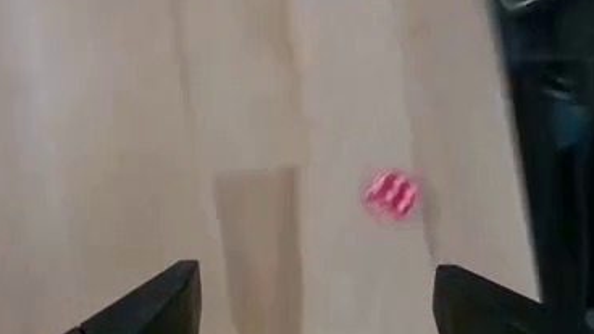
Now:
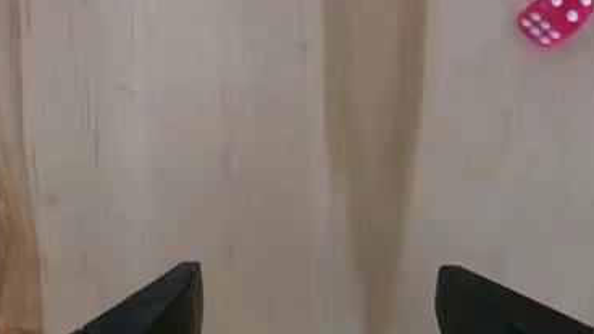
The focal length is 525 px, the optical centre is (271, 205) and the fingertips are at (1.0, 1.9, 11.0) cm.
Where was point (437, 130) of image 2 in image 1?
[317, 292]
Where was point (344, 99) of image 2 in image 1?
[243, 279]
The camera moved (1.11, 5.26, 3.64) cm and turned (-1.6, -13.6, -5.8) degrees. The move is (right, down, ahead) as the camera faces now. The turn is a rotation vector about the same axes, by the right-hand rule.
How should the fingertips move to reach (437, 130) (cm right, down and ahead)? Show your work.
In image 1: (317, 292)
Lens distortion: small
Without the rotation = (317, 292) rotated by (1.6, 13.6, 5.8) degrees = (438, 292)
Parallax in y = 292 − 130 = 162 px
Pixels from centre = 292 − 205 = 87 px
Depth = (focal length × move down − pixels from centre × move ahead) / parallax = (525 × 5.26 − 87 × 3.64) / 162 = (2761.5 − 316.68) / 162 = 2444.82 / 162 = 15.1 cm
Right of the camera = (x − centre x) × depth / focal length = (437 − 271) × 15.1 / 525 = 4.8 cm
Down from the camera = (y − centre y) × depth / focal length = (130 − 205) × 15.1 / 525 = -2.2 cm
Offset = (right, down, depth) − fingertips = (4.8, -2.2, 15.1) − (1.0, 1.9, 11.0) = (3.8, -4.1, 4.1) cm
Between the fingers? no
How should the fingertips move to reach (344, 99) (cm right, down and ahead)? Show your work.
In image 1: (243, 279)
Lens distortion: small
Without the rotation = (243, 279) rotated by (1.6, 13.6, 5.8) degrees = (362, 268)
Parallax in y = 268 − 99 = 169 px
Pixels from centre = 268 − 205 = 63 px
Depth = (focal length × move down − pixels from centre × move ahead) / parallax = (525 × 5.26 − 63 × 3.64) / 169 = (2761.5 − 229.32) / 169 = 2532.18 / 169 = 15.0 cm
Right of the camera = (x − centre x) × depth / focal length = (344 − 271) × 15.0 / 525 = 2.1 cm
Down from the camera = (y − centre y) × depth / focal length = (99 − 205) × 15.0 / 525 = -3.0 cm
Offset = (right, down, depth) − fingertips = (2.1, -3.0, 15.0) − (1.0, 1.9, 11.0) = (1.1, -4.9, 4.0) cm
Between the fingers? no
